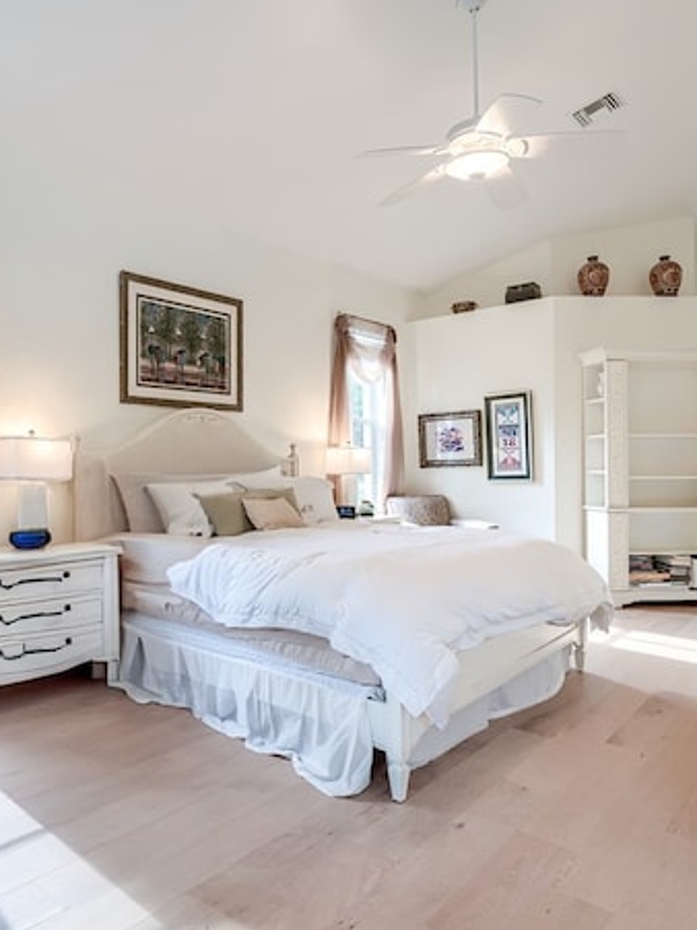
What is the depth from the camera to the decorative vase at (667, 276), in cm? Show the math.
Opposite edges: (665, 254), (665, 297)
Physical size parallel to the image plane ≈ 34.5 cm
Size in the image = 297 - 254 = 43 px
Focal length ≈ 670 px
Distance from the camera = focal length * physical size / size in the image = 670 * 34.5 / 43 = 537.6 cm
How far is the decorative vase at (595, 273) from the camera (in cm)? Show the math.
Opposite edges: (593, 254), (593, 297)
Physical size parallel to the image plane ≈ 35.3 cm
Size in the image = 297 - 254 = 43 px
Distance from the camera = focal length * physical size / size in the image = 670 * 35.3 / 43 = 550.0 cm
